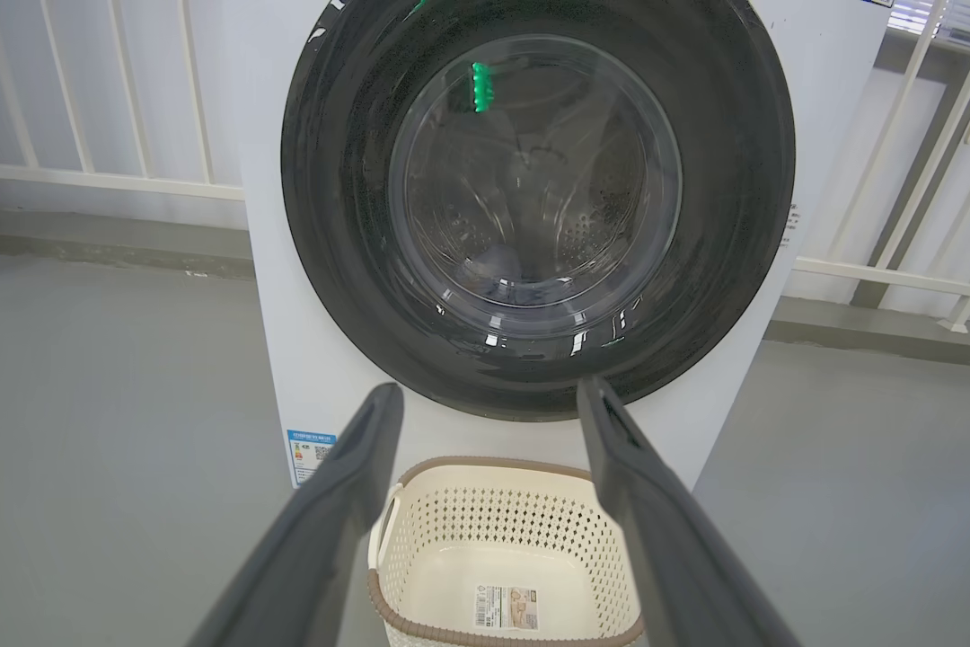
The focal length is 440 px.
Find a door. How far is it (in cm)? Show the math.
Pixel: (342, 225)
Edge pixels: (286, 210), (789, 210)
Span in pixels = 789 - 286 = 503 px
Physical span: about 47.1 cm
Depth = focal length * physical span / span in pixels = 440 * 47.1 / 503 = 41.2 cm
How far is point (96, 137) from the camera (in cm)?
106.2
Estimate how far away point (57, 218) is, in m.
1.171
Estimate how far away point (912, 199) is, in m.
1.230
